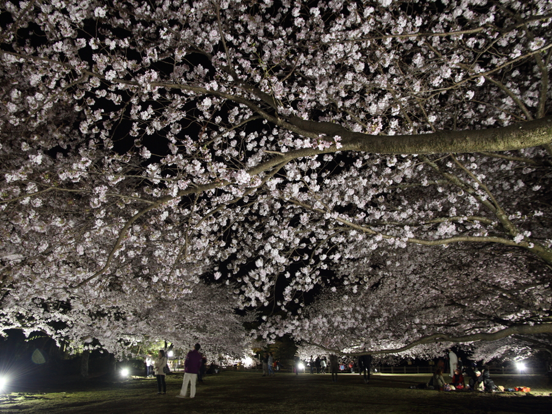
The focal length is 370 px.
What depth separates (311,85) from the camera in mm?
8733

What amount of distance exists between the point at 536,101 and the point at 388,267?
26.2ft

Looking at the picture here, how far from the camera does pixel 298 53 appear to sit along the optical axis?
27.6 ft

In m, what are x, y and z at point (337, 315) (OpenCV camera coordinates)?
(3.16, 5.63, 19.01)

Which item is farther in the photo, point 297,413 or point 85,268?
point 85,268

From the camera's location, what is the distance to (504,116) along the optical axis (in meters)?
7.63

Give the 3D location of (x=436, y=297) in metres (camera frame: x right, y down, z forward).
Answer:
(5.45, 3.07, 12.57)

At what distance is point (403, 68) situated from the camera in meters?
8.34

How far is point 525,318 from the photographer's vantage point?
30.6 ft

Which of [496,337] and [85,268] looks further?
[85,268]

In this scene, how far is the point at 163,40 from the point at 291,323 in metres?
10.1

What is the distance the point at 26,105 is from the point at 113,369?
27719 mm

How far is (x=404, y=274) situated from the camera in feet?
46.1

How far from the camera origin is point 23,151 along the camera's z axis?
32.3ft

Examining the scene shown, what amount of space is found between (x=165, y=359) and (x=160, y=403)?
142 inches

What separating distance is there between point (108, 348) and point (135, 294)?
6.51 meters

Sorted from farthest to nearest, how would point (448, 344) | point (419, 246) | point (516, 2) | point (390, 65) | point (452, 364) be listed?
1. point (448, 344)
2. point (452, 364)
3. point (419, 246)
4. point (390, 65)
5. point (516, 2)

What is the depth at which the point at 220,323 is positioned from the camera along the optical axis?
22.7 m

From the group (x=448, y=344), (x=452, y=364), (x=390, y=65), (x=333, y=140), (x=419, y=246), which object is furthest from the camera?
(x=448, y=344)

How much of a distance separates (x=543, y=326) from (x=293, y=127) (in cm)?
590

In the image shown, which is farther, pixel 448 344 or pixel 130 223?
pixel 448 344

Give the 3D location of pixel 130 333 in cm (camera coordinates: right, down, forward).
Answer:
(-840, 730, 2103)

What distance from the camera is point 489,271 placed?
10.9 metres
